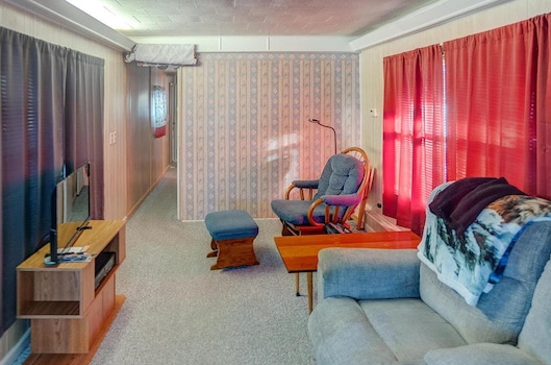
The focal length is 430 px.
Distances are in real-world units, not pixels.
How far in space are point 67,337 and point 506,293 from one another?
7.32 feet

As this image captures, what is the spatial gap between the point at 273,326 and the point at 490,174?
1.71m

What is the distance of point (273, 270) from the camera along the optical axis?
3737 mm

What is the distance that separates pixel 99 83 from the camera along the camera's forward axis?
389cm

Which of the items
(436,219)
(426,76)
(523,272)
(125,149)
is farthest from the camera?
(125,149)

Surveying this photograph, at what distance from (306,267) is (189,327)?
2.88ft

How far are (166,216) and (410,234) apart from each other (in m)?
3.52

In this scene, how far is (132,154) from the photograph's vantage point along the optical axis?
18.7 feet

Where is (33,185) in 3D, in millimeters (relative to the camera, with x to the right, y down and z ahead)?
(-1421, 15, 2498)

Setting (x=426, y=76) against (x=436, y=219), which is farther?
(x=426, y=76)

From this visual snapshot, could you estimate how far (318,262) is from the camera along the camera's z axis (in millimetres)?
2428

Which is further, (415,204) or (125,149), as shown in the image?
(125,149)

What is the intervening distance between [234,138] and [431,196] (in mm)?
3385

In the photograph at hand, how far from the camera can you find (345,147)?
5561mm

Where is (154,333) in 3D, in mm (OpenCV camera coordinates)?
(-757, 942, 2665)

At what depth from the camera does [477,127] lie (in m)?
2.94

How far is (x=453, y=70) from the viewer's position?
320cm

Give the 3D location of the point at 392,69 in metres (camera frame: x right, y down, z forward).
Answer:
(1.15, -1.11, 4.26)

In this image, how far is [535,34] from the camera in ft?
7.73

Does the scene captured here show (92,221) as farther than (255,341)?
Yes

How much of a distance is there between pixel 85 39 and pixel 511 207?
3.57 m

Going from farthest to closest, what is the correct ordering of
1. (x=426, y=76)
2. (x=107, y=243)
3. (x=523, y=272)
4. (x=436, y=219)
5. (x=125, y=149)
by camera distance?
(x=125, y=149) → (x=426, y=76) → (x=107, y=243) → (x=436, y=219) → (x=523, y=272)

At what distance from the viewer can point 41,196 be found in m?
2.60
